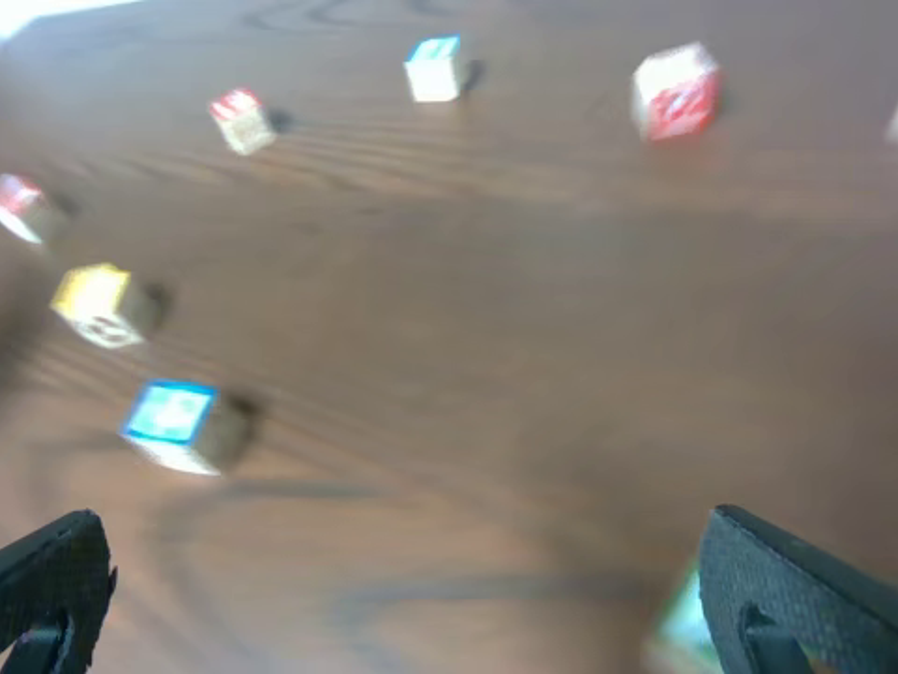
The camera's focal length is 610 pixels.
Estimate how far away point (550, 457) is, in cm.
23.7
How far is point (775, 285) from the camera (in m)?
0.26
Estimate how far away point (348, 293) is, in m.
0.33
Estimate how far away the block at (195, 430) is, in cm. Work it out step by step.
Actual size ≈ 5.1 cm
Endpoints: (137, 401), (239, 452)
Apparent size = sqrt((239 - 137)^2 + (452 - 401)^2) = 114 px
Depth = focal length * actual size / apparent size = 610 * 5.1 / 114 = 27.3 cm
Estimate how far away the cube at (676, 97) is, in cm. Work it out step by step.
Actual size ≈ 4.5 cm
Endpoints: (667, 50), (683, 133)
Apparent size = sqrt((683 - 667)^2 + (133 - 50)^2) = 85 px
Depth = focal length * actual size / apparent size = 610 * 4.5 / 85 = 32.3 cm
